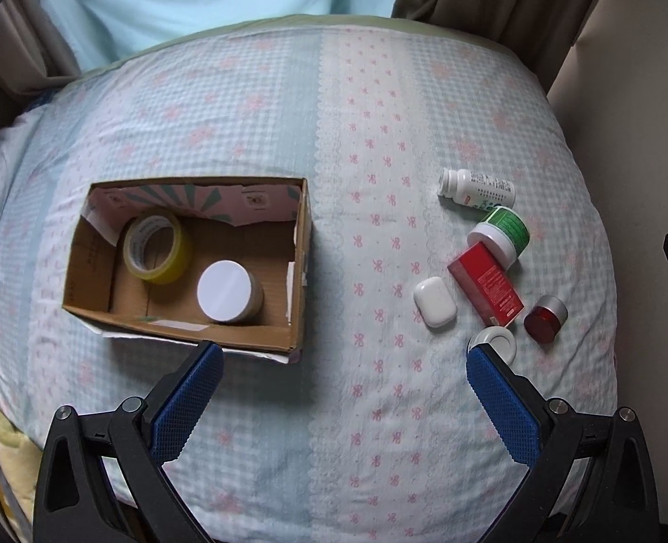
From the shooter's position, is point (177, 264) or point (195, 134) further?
point (195, 134)

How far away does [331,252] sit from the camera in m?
0.361

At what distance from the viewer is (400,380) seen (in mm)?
316

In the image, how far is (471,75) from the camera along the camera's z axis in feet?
1.424

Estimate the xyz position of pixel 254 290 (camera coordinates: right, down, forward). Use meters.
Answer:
(-0.089, 0.022, 0.316)

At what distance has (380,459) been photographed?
289mm

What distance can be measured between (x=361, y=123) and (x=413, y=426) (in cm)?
42.9

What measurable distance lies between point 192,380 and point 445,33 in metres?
0.789

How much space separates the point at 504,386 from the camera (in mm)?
79

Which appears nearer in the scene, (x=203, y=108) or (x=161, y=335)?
(x=161, y=335)

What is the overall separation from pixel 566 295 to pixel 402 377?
279 millimetres

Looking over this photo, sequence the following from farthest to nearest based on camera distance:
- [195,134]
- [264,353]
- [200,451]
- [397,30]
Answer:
[397,30] → [195,134] → [200,451] → [264,353]

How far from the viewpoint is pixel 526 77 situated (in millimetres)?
450

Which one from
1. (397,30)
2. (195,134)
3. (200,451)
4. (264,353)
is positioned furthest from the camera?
(397,30)

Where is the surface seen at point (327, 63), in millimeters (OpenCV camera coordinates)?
(-17, -390, 442)

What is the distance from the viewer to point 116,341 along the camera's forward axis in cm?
32.6

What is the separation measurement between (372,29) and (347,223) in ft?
1.584

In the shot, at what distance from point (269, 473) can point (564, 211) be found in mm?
581

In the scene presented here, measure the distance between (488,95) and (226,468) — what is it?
0.740m

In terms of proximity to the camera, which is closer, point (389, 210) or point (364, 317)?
point (364, 317)

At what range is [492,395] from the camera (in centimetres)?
8.6

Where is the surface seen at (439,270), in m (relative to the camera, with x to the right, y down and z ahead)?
(0.135, -0.001, 0.352)

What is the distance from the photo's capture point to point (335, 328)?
0.338 m
